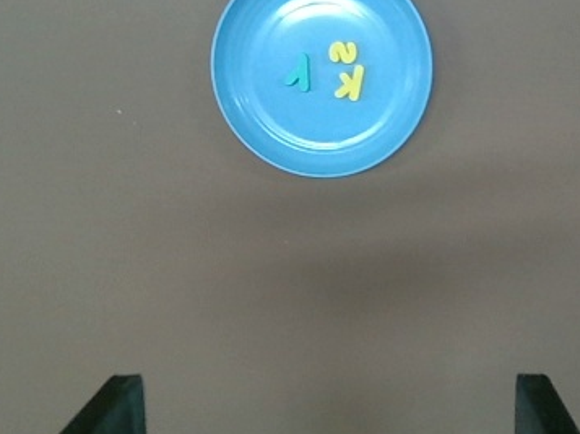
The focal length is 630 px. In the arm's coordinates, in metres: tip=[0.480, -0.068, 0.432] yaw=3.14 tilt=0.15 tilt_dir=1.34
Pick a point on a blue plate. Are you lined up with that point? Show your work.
Blue plate: pixel (322, 52)
Spot straight below the gripper: (376, 110)
Offset right in the image ≈ -0.048 m
Offset up in the image ≈ 0.053 m
Image right, in the arm's axes = (cos(yaw), sin(yaw)) = (cos(3.14), sin(3.14)) = (-1.000, 0.002)
Image up, in the arm's axes = (-sin(yaw), cos(yaw)) = (-0.002, -1.000)
Move = offset right × image right + offset up × image up = -0.048 × (-1.000, 0.002) + 0.053 × (-0.002, -1.000) = (0.048, -0.053) m
New position = tip + move = (0.480, -0.068) + (0.048, -0.053) = (0.528, -0.121) m
Length of the move = √(0.048² + (-0.053)²) = 0.072 m
Lined up (within 0.02 m)? 0.072 ≥ 0.02, so no
